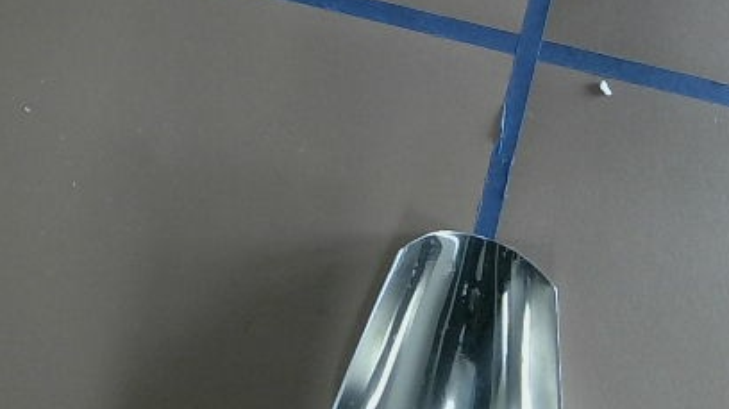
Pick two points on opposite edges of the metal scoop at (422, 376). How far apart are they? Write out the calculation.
Physical span ~ 9.2 cm
Endpoints: (343, 376), (560, 376)
Apparent span = 560 - 343 = 217 px
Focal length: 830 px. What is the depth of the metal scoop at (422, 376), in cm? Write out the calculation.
Distance = focal length * physical span / apparent span = 830 * 9.2 / 217 = 35.2 cm
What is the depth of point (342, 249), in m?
0.369
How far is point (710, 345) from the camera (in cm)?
36.5
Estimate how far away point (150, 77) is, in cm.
37.7
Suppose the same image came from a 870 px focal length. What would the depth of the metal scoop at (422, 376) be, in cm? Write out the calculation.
Distance = focal length * physical span / apparent span = 870 * 9.2 / 217 = 36.9 cm
